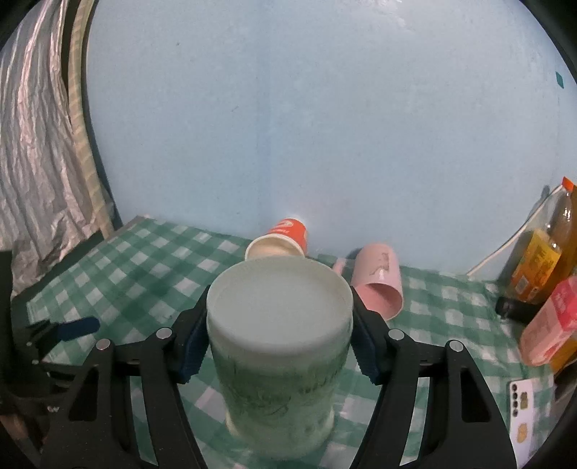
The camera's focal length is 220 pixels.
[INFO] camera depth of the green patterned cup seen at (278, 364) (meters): 0.07
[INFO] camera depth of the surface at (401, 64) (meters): 0.20
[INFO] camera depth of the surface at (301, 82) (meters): 0.26
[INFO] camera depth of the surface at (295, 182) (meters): 0.35
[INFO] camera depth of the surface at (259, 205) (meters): 0.39
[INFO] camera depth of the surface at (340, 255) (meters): 0.39
